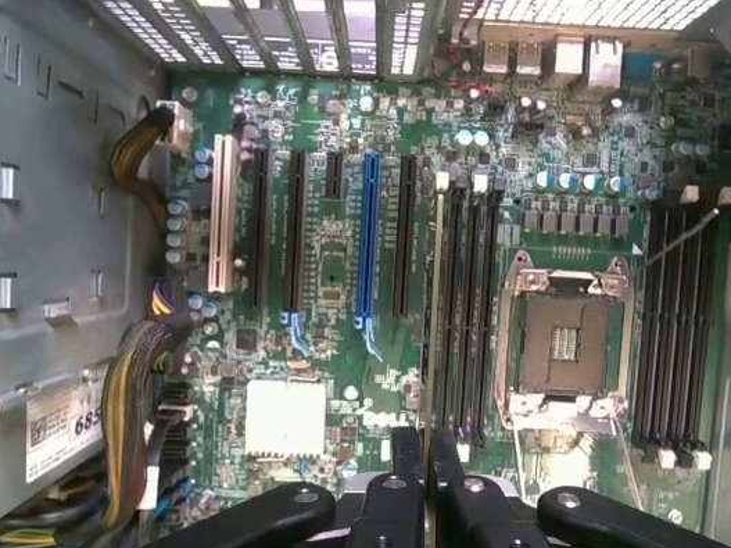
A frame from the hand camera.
What's the camera's distance to pixel x=350, y=391? -> 30.9 cm from the camera.
Would you say pixel x=29, y=393 or the blue socket at x=369, y=257 is farther from the camera? -> The blue socket at x=369, y=257 is the more distant one.
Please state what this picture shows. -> The picture shows the inside of an open computer case, with a green circuit board and a black gripper reaching in from the bottom edge.
Find the depth of pixel x=384, y=61. -> About 27.7 cm from the camera.
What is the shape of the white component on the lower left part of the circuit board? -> It is roughly square.
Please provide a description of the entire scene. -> A green motherboard is mounted inside a metal computer case, with long expansion and memory slots and a processor socket held in a metal frame. Bundles of multicoloured cables run along the left side, beside a grey metal panel bearing a white label. Black gripper fingers extend into view from the bottom, and ventilated metal grilles are visible along the top.
Range to pixel x=285, y=107? -> Roughly 30.8 cm.
